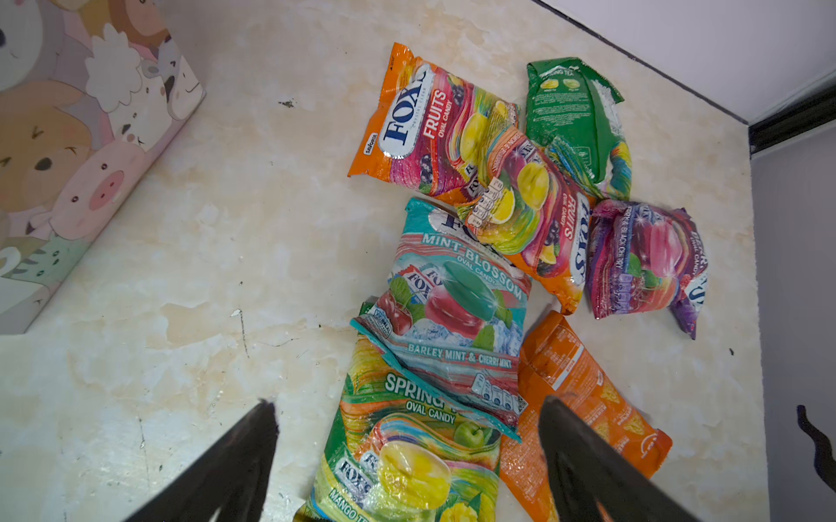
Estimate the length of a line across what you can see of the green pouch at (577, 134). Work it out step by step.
True span: about 14.0 cm
Opposite edges: (567, 57), (584, 189)
Span in pixels = sqrt((584 - 567)^2 + (189 - 57)^2) = 133 px
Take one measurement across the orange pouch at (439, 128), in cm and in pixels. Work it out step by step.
True span: about 11.2 cm
Opposite edges: (418, 190), (458, 77)
Span in pixels = sqrt((458 - 418)^2 + (190 - 77)^2) = 120 px
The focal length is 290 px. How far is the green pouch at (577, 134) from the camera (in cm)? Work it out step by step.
Depth = focal length * true span / span in pixels = 290 * 14.0 / 133 = 30.5 cm
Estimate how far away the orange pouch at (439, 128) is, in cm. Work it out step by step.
Depth = focal length * true span / span in pixels = 290 * 11.2 / 120 = 27.1 cm
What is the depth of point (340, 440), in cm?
19.9
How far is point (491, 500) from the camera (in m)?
0.21
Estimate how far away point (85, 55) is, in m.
0.15
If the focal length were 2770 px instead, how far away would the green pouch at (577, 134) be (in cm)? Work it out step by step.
Depth = focal length * true span / span in pixels = 2770 * 14.0 / 133 = 291.6 cm
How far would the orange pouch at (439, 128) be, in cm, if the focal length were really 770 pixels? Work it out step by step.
Depth = focal length * true span / span in pixels = 770 * 11.2 / 120 = 71.9 cm
